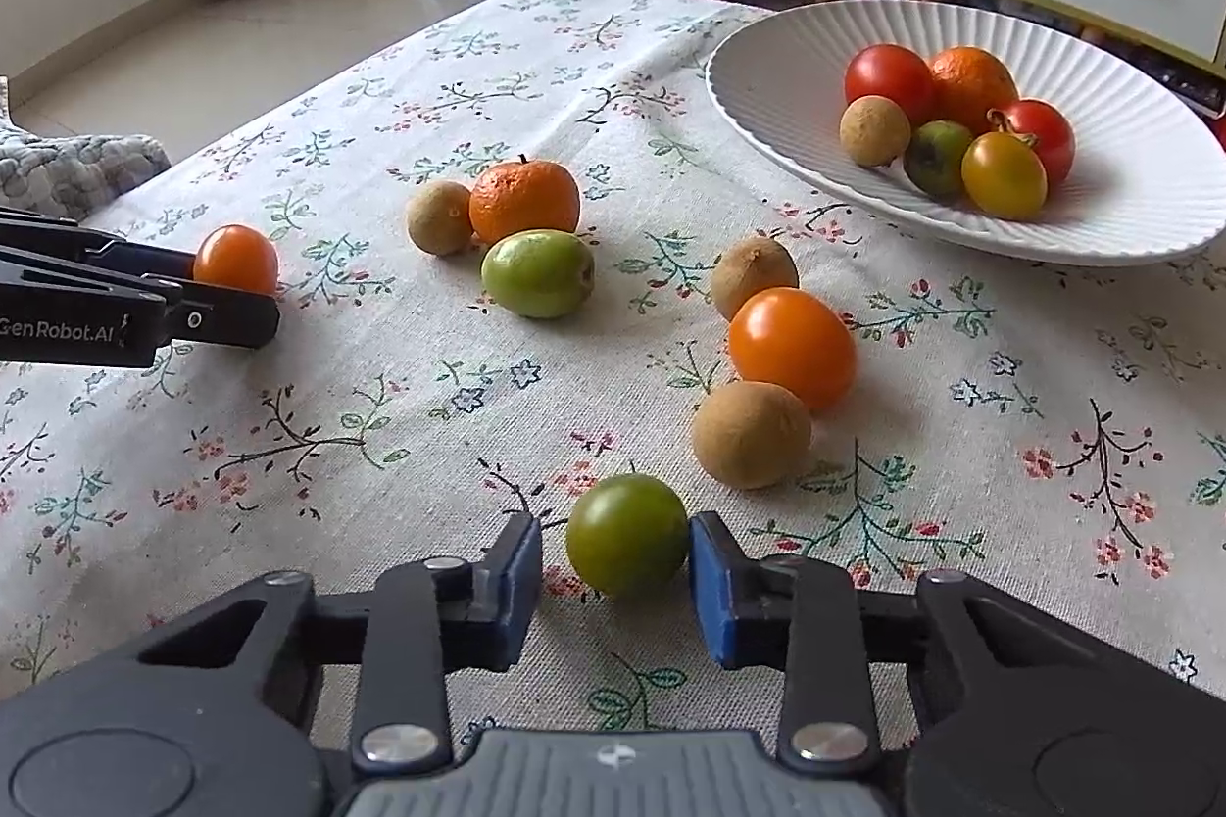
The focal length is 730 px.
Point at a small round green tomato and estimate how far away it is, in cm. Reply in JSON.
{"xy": [627, 533], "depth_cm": 14.9}
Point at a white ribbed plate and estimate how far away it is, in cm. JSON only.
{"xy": [1150, 188], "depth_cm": 21.1}
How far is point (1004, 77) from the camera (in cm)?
24.6
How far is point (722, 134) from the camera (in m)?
0.302
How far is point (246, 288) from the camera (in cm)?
23.0
